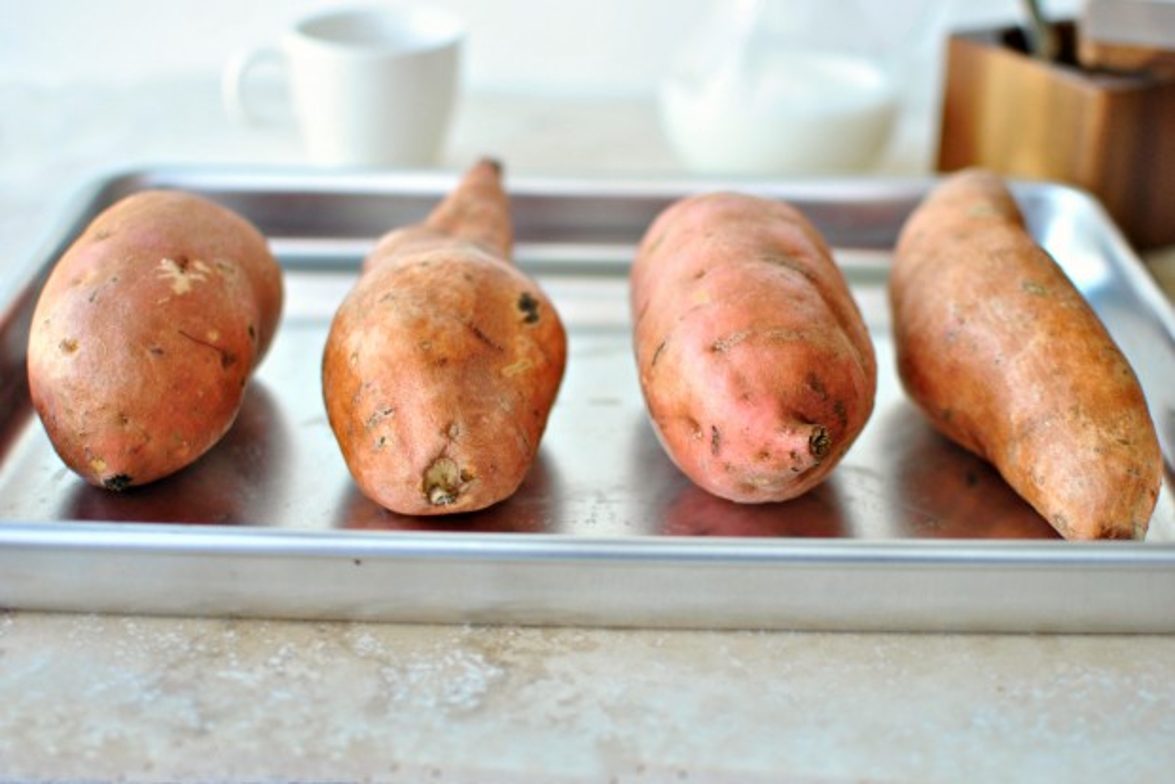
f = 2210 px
**I want to know how far the spot at (209,182) is from the camera.**
995 mm

**How far does the mug handle located at (239,84) sit from the orange sweet potato located at (1022,362)?**
460 mm

**Need depth of the mug handle from the camera.**
1081 mm

**Does the orange sweet potato located at (1022,362) or the spot at (1119,203) sit farther from the camera?**
the spot at (1119,203)

**State how much farther from the camera the spot at (851,67) is than the spot at (326,574).**
387 mm

